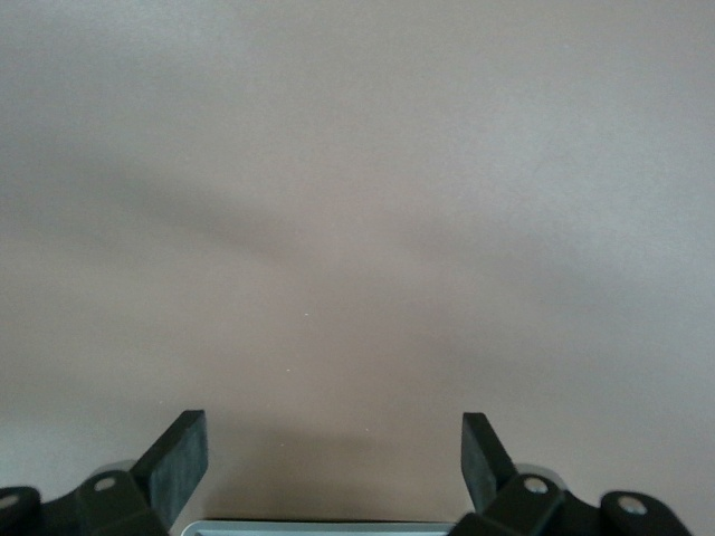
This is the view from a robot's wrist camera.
How do the point at (406, 355) and the point at (200, 421) compare, which is closer to the camera?
Answer:
the point at (200, 421)
Which is the closer of the two, the point at (188, 104) or the point at (343, 506)?
Answer:
the point at (188, 104)
checking depth order, the point at (464, 28) or the point at (156, 482) nearer the camera?
Answer:
the point at (156, 482)
Checking: how far is the point at (91, 105) from my camera right now (cm)? Don't use digits.
Answer:
thirty-one centimetres
